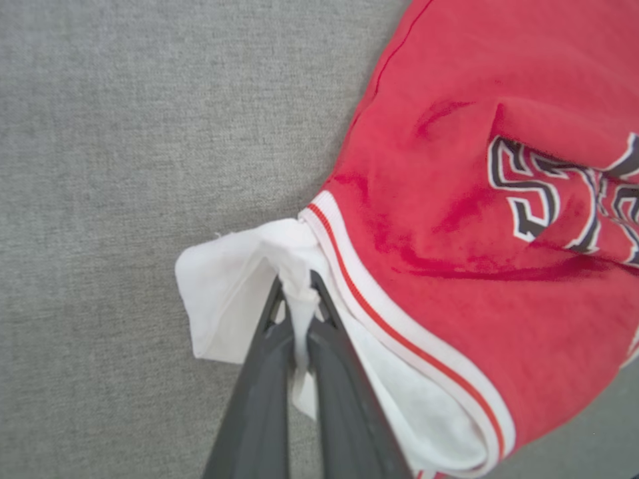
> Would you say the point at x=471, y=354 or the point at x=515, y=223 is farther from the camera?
the point at x=515, y=223
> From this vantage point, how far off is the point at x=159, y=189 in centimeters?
12 centimetres
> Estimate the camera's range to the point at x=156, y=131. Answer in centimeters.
12 centimetres
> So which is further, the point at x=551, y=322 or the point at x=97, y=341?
the point at x=551, y=322
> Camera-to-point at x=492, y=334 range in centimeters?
13 centimetres
